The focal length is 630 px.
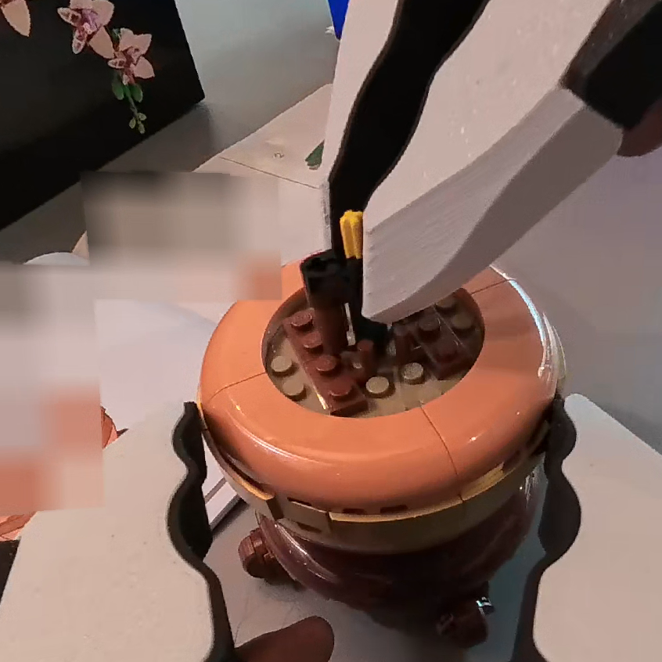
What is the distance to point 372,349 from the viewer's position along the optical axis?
5.16 inches

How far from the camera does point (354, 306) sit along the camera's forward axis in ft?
0.429

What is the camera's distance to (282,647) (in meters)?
0.119

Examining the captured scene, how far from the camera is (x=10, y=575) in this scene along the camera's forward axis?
82 millimetres

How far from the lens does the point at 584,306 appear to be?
0.782 feet

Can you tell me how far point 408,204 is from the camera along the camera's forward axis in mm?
106

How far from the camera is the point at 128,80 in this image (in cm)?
39.0

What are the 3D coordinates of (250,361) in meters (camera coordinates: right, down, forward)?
(-0.017, 0.008, 0.137)

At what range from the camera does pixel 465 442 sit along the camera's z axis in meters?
0.112

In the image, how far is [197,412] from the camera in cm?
12.2
